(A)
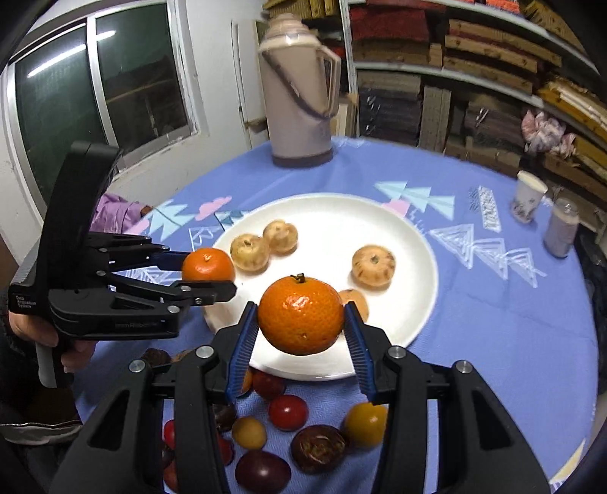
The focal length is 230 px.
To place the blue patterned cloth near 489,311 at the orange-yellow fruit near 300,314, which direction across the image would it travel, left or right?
left
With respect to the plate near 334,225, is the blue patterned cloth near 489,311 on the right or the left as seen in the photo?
right
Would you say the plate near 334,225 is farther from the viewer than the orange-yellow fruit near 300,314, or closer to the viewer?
farther
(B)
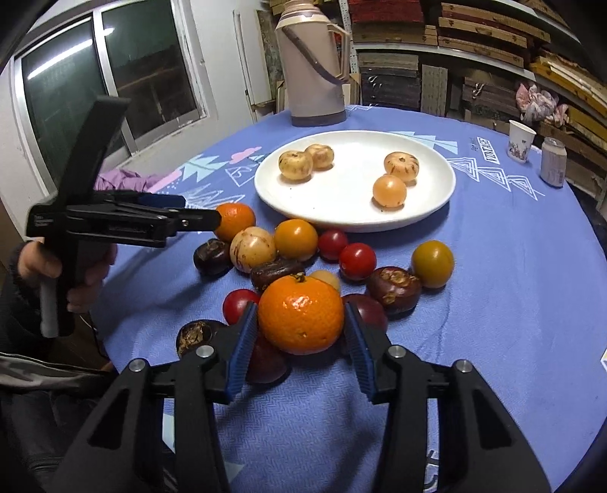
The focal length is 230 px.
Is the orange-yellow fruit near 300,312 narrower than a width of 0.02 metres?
no
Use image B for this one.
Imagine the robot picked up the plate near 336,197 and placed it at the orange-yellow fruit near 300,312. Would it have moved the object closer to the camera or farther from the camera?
closer
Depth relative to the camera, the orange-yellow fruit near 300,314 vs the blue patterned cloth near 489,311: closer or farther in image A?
closer
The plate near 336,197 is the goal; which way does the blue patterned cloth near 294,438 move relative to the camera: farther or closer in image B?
farther
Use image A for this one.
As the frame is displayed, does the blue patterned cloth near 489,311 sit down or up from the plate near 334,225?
down
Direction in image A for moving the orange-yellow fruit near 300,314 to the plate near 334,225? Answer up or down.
up
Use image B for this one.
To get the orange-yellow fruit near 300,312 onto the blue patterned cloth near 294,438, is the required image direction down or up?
down
